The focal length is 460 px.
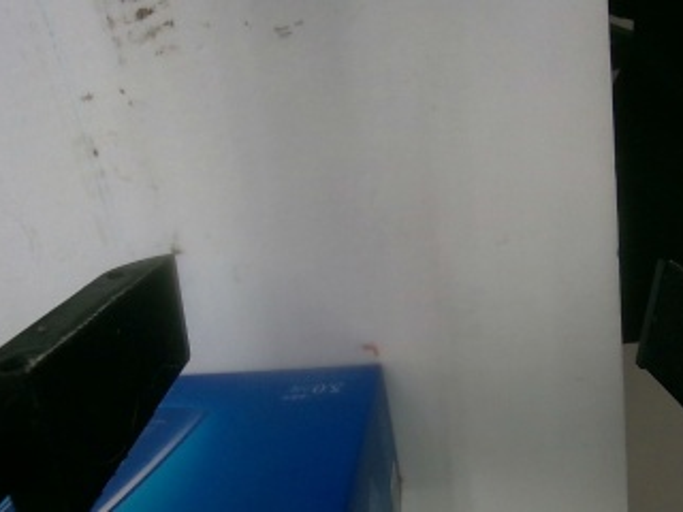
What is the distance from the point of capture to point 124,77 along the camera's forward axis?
0.901 feet

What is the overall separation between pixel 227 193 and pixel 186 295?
0.243ft

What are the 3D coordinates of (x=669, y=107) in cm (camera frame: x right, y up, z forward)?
(23.6, 10.7, 31.9)

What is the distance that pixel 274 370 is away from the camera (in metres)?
0.305

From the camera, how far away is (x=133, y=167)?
288mm

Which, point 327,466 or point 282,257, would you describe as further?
point 282,257

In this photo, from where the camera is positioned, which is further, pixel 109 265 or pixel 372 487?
pixel 109 265

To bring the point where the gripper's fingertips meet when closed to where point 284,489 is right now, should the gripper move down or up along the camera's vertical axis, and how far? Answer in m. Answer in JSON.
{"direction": "down", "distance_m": 0.089}

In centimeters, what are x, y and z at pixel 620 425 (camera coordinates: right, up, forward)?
(16.8, -10.3, 27.0)

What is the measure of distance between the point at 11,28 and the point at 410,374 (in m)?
0.314

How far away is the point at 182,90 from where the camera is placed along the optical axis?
27.0cm

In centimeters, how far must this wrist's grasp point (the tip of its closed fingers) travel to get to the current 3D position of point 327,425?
14.3

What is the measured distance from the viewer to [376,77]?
247mm

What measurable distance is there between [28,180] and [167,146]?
0.100m

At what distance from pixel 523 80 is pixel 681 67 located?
167mm

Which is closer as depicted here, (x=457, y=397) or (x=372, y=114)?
(x=372, y=114)

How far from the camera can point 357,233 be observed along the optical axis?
0.271 meters

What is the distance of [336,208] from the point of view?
0.885 feet

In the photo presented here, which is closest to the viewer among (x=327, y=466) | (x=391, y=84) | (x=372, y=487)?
(x=327, y=466)

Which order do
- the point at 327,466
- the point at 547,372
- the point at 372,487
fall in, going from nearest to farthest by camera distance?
the point at 327,466 → the point at 372,487 → the point at 547,372

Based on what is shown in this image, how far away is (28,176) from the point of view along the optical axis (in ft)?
0.995

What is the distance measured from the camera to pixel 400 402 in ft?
0.963

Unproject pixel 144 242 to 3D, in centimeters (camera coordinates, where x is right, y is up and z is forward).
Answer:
(-12.5, 0.9, 30.0)

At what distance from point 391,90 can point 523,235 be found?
0.108 meters

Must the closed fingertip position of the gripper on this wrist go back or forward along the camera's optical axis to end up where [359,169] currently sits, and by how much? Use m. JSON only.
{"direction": "forward", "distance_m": 0.149}

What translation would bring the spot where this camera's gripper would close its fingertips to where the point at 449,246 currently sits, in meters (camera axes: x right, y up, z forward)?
(0.046, 0.013, 0.150)

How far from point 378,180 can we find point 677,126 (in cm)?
23.1
